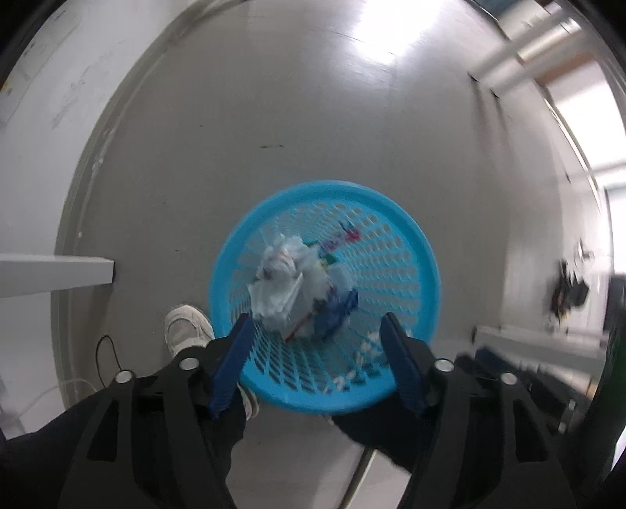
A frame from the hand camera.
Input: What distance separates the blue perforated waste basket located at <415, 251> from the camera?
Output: 28.6cm
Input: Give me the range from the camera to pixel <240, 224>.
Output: 23.1cm
